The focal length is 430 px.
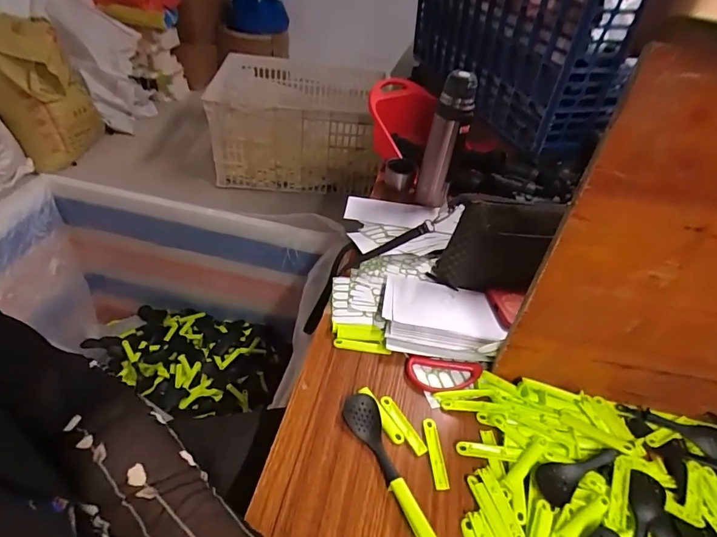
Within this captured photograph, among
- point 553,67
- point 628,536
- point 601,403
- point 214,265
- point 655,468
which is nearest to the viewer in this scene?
point 628,536

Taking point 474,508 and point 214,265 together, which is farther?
point 214,265

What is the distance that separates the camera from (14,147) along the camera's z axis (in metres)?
1.969

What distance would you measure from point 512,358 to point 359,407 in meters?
0.198

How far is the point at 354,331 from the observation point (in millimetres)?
592

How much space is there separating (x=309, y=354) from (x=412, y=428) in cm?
16.1

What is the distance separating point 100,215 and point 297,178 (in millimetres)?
1086

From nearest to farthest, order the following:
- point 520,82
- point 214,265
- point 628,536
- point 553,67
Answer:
point 628,536, point 553,67, point 520,82, point 214,265

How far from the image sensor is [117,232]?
1225mm

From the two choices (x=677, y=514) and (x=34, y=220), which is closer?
(x=677, y=514)

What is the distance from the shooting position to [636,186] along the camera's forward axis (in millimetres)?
373

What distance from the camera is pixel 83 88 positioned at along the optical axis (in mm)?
2197

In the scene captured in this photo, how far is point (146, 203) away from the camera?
45.66 inches

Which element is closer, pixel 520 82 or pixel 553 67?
pixel 553 67

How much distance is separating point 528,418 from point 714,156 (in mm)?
327

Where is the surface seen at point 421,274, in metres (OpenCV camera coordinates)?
(0.100, 0.010, 0.683)

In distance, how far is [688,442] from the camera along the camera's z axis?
0.509 m

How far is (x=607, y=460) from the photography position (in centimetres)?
47.4

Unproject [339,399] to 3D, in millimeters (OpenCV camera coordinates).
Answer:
(-23, 153, 504)

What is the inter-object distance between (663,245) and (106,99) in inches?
111.16

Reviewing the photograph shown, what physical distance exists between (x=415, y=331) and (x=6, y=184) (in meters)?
2.120

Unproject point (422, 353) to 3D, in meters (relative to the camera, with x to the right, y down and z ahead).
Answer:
(0.084, 0.111, 0.563)

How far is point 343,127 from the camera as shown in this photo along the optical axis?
1987mm
